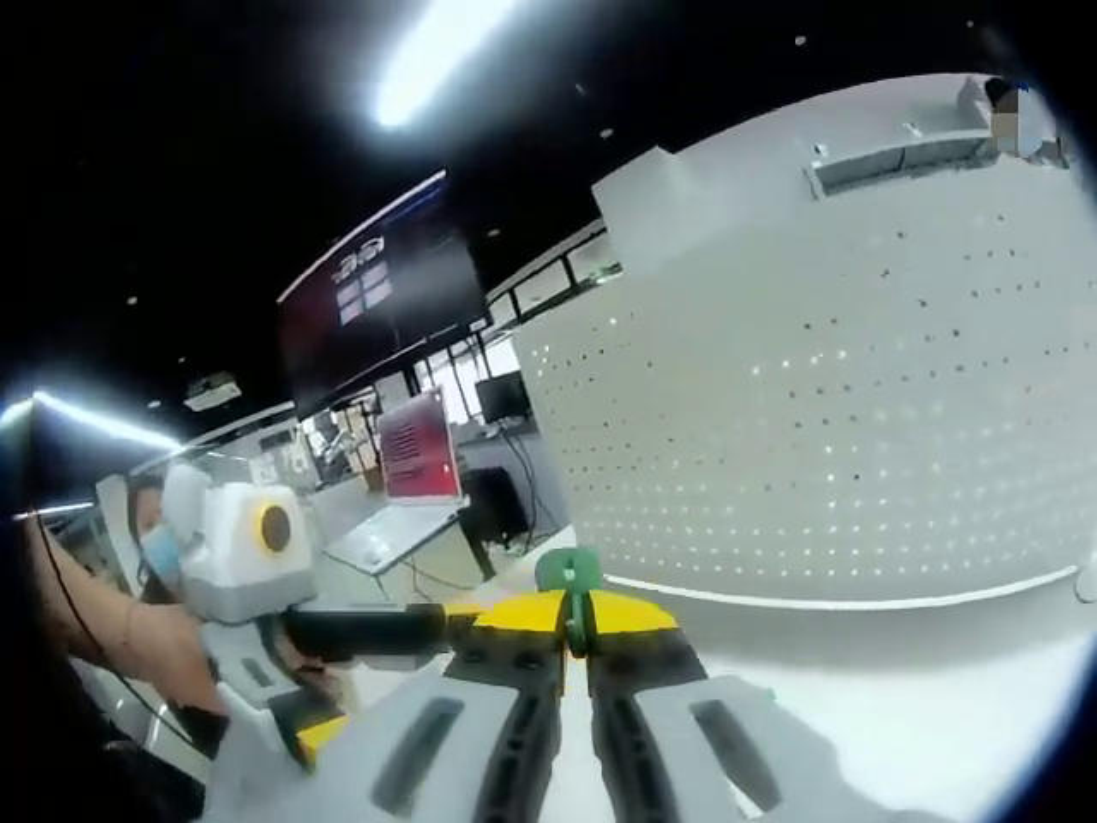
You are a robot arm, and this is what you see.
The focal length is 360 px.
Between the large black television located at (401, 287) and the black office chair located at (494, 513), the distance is 217.1 centimeters.
